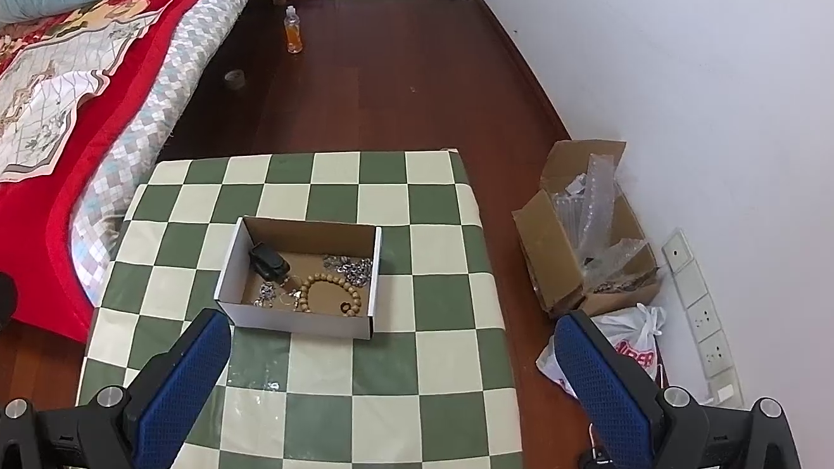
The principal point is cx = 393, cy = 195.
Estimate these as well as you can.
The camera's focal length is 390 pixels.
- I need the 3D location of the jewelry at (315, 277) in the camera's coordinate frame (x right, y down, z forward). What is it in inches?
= (-3.9, 4.0, 19.7)
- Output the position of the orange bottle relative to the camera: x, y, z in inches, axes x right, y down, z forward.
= (-18.2, -29.4, 67.5)
